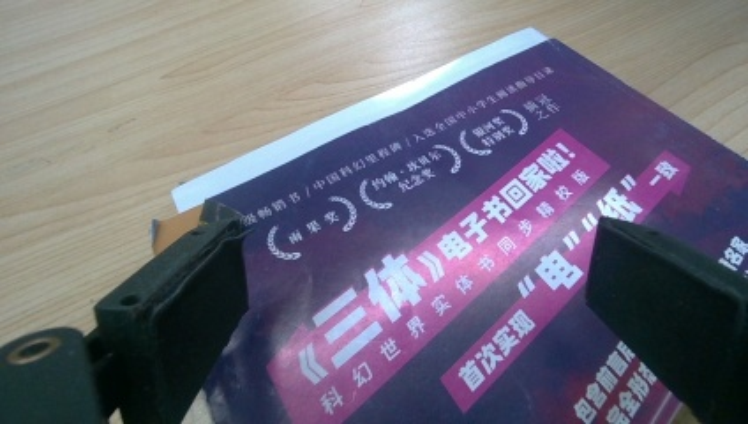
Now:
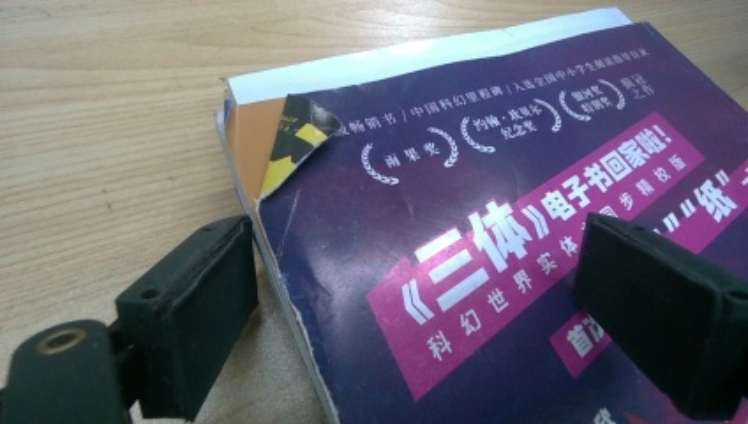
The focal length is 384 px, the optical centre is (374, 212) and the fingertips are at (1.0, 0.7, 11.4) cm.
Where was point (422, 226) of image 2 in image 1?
[320, 292]
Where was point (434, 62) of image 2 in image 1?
[337, 134]
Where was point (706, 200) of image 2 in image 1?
[609, 210]
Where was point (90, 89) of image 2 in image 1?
[80, 216]
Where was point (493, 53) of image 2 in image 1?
[394, 111]
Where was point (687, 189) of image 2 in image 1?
[589, 203]
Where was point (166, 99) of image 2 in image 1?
[137, 212]
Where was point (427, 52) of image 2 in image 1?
[334, 124]
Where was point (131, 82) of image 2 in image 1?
[110, 203]
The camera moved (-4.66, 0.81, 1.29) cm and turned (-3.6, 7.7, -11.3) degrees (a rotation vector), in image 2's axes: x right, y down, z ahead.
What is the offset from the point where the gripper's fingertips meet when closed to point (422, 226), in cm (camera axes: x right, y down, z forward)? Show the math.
Match in image 1: (320, 292)
Lens distortion: small
Without the rotation = (320, 292) rotated by (3.6, -7.7, 11.3) degrees = (254, 252)
Parallax in x = 254 - 422 = -168 px
Pixels from centre = 254 - 374 = -120 px
Depth = (focal length * move right - pixels from centre * move ahead) / parallax = (384 * (-4.66) - (-120) * 1.29) / (-168) = (-1789.44 - (-154.8)) / (-168) = -1634.64 / (-168) = 9.7 cm
Right of the camera = (x - centre x) * depth / focal length = (422 - 374) * 9.7 / 384 = 1.2 cm
Down from the camera = (y - centre y) * depth / focal length = (226 - 212) * 9.7 / 384 = 0.4 cm
Offset = (right, down, depth) - fingertips = (1.2, 0.4, 9.7) - (1.0, 0.7, 11.4) = (0.2, -0.3, -1.7) cm
Between the fingers? yes
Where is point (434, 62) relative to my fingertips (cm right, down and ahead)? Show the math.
Match in image 1: (337, 134)
Lens distortion: small
Without the rotation = (337, 134) rotated by (3.6, -7.7, 11.3) degrees = (302, 96)
Parallax in x = 302 - 434 = -132 px
Pixels from centre = 302 - 374 = -72 px
Depth = (focal length * move right - pixels from centre * move ahead) / parallax = (384 * (-4.66) - (-72) * 1.29) / (-132) = (-1789.44 - (-92.88)) / (-132) = -1696.56 / (-132) = 12.9 cm
Right of the camera = (x - centre x) * depth / focal length = (434 - 374) * 12.9 / 384 = 2.0 cm
Down from the camera = (y - centre y) * depth / focal length = (62 - 212) * 12.9 / 384 = -5.0 cm
Offset = (right, down, depth) - fingertips = (2.0, -5.0, 12.9) - (1.0, 0.7, 11.4) = (1.0, -5.7, 1.5) cm
Between the fingers? no
